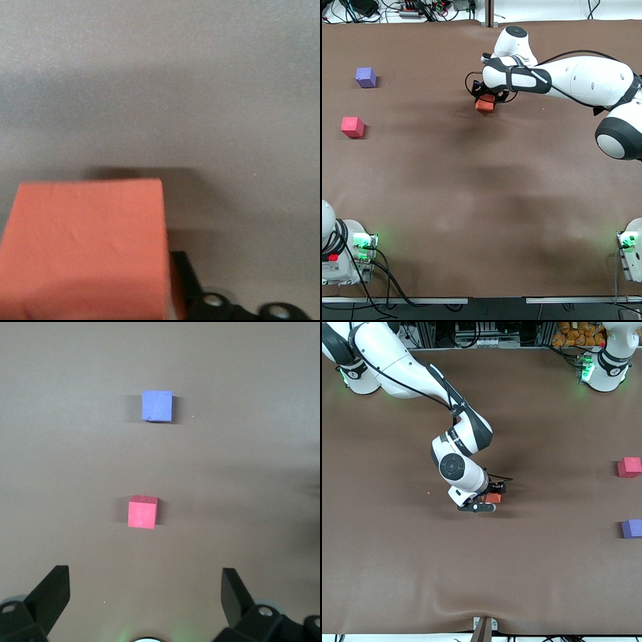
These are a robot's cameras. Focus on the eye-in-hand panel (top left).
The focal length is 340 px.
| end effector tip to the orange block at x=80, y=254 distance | 5 centimeters |
